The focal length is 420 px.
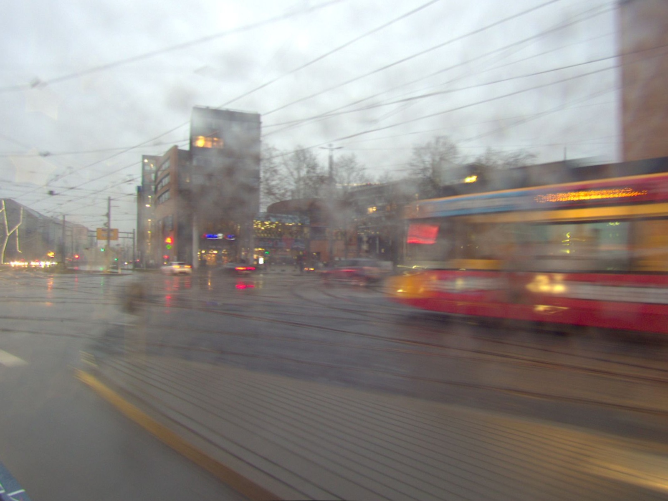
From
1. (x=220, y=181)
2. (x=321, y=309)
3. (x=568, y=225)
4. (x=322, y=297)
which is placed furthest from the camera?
(x=220, y=181)

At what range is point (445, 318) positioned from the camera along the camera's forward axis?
10.4m

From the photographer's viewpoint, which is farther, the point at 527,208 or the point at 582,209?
the point at 527,208

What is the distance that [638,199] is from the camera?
7653 millimetres

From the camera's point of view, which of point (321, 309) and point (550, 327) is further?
point (321, 309)

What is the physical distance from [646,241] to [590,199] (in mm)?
1157

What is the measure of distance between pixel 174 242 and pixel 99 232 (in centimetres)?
1342

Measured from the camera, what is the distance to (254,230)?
2328 inches

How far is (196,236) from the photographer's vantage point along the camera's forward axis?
70.4 metres

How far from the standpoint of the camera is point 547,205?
8585 millimetres

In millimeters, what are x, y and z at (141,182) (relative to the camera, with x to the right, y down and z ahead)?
(-11605, -3970, 24418)

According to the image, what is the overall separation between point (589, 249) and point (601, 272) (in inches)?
17.6

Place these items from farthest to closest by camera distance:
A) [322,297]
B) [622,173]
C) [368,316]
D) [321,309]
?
[322,297], [321,309], [368,316], [622,173]

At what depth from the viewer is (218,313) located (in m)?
11.3

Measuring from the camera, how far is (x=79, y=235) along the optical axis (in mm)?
72701

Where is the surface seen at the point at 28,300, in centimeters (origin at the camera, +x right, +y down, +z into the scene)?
(-1114, 178, 1461)

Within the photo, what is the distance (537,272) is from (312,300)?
8.66m

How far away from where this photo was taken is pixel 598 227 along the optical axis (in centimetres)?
802

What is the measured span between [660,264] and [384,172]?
7434cm

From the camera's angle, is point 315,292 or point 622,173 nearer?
point 622,173

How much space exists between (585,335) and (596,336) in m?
0.18

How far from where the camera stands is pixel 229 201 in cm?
5202

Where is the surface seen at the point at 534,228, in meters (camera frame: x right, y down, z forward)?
(4.09, -0.44, 8.76)
